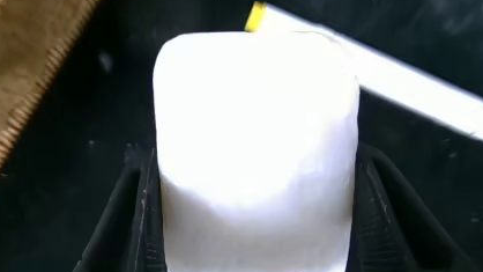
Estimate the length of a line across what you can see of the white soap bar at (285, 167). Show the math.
True size ≈ 5.5 cm
Endpoints: (160, 167), (354, 167)
Size in pixels = 354 - 160 = 194 px
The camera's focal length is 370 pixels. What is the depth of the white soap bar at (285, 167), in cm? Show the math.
Distance = focal length × true size / size in pixels = 370 × 5.5 / 194 = 10.5 cm
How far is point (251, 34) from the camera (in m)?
0.102
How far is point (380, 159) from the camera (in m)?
0.103
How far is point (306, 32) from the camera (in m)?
0.102
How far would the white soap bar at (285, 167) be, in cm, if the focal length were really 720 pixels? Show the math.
Distance = focal length × true size / size in pixels = 720 × 5.5 / 194 = 20.4 cm
